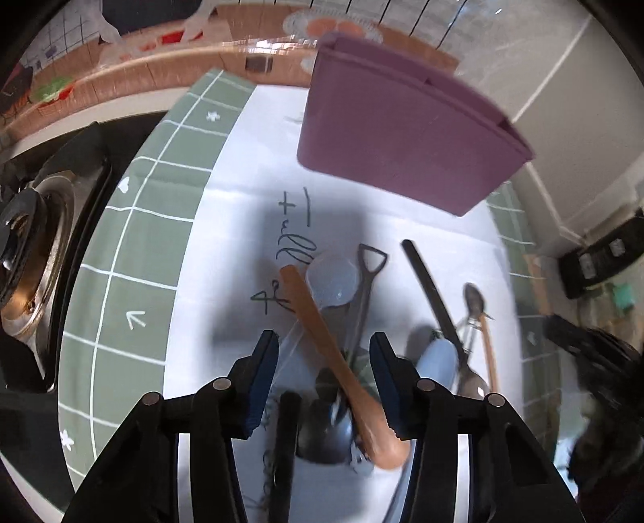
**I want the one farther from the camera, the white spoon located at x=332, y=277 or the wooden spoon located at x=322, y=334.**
the white spoon

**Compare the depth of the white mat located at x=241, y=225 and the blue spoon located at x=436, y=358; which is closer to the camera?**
the blue spoon

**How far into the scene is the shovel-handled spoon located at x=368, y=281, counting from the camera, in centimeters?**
16.9 cm

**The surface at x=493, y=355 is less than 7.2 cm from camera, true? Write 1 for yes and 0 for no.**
0

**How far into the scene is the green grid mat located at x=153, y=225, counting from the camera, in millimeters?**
138 mm

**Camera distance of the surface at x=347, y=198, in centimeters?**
19.3 cm

